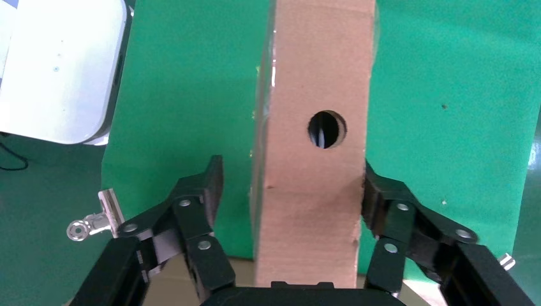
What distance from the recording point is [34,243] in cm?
44.2

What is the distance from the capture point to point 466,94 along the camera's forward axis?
373mm

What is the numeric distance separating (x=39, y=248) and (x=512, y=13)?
0.784 metres

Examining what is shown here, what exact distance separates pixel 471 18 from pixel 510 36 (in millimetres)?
58

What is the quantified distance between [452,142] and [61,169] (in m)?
0.584

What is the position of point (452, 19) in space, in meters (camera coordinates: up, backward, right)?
(0.187, -0.377, 0.246)

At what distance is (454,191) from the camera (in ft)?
1.221

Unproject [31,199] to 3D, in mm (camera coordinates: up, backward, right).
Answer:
(-70, -441, -385)

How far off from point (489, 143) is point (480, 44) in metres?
0.135

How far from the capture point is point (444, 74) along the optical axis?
0.374 meters

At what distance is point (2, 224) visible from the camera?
17.38 inches

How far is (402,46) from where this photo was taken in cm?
37.6

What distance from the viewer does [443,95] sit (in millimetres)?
374

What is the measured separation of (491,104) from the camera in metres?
0.373

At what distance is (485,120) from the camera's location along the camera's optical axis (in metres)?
0.373

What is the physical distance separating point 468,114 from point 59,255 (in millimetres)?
647

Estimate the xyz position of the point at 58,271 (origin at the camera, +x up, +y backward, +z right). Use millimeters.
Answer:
(-186, -441, -343)

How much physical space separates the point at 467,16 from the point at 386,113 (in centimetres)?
17.6
